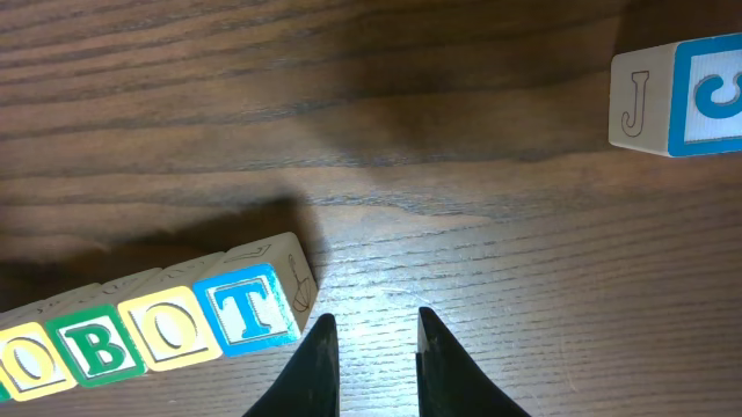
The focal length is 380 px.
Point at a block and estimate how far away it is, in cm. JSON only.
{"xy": [676, 80], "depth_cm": 9.7}
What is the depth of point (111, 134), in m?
0.145
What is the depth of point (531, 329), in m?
0.153
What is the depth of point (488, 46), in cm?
12.7
